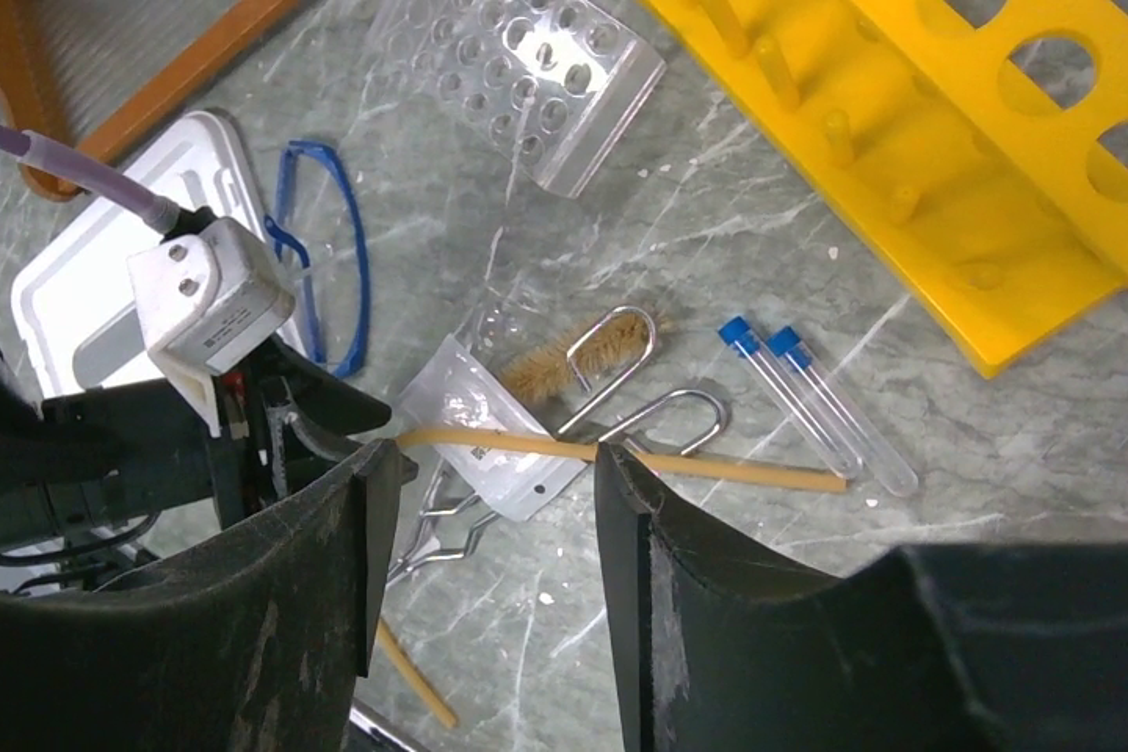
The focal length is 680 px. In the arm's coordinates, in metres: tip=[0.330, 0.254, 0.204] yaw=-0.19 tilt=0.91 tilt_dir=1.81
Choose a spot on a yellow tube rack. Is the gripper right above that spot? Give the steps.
Yellow tube rack: at (968, 176)
Where the gripper would land: (706, 387)
Offset right in the picture ≈ 0.101 m
Offset up in the picture ≈ 0.085 m
Picture right, in the arm's axes = (cos(yaw), sin(yaw)) = (cos(-0.19), sin(-0.19)) = (0.982, -0.189)
Picture up, in the arm's axes = (-sin(yaw), cos(yaw)) = (0.189, 0.982)
Move = offset right × picture right + offset up × picture up = 0.101 × (0.982, -0.189) + 0.085 × (0.189, 0.982) = (0.115, 0.064) m
Goal = tip + move = (0.330, 0.254) + (0.115, 0.064) = (0.445, 0.318) m
Distance to move = √(0.115² + 0.064²) = 0.132 m
Lined up (within 0.02 m)? 0.132 ≥ 0.02, so no
